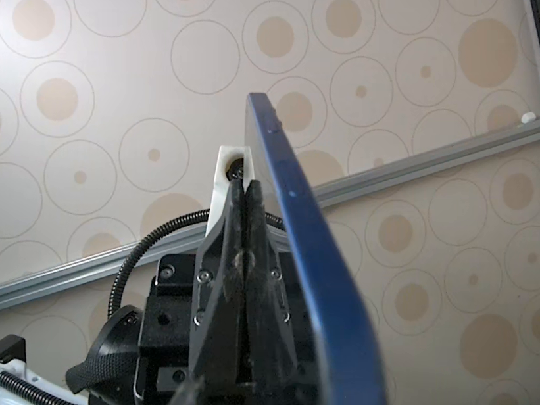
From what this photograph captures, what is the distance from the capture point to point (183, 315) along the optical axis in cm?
23.2

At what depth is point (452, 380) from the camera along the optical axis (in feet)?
2.577

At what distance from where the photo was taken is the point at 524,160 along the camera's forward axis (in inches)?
29.29

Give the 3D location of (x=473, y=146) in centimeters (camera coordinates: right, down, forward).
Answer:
(32.4, -8.6, 70.2)

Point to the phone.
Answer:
(327, 309)

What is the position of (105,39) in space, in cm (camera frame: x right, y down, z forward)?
(-24.5, -22.9, 63.2)

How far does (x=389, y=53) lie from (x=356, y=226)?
26.6cm

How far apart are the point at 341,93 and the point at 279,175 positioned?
2.044 feet

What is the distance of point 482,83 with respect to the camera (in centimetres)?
71.8

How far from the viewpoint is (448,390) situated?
788 millimetres

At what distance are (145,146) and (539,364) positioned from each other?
0.749 m

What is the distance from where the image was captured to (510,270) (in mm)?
770

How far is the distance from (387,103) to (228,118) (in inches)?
10.06

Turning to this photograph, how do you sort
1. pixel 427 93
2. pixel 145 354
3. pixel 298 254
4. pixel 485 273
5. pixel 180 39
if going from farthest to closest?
pixel 485 273 → pixel 427 93 → pixel 180 39 → pixel 145 354 → pixel 298 254

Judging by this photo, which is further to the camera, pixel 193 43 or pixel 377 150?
pixel 377 150

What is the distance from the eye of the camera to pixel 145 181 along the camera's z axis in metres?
0.671

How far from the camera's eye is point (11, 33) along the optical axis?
614 millimetres

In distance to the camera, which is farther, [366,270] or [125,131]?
[366,270]
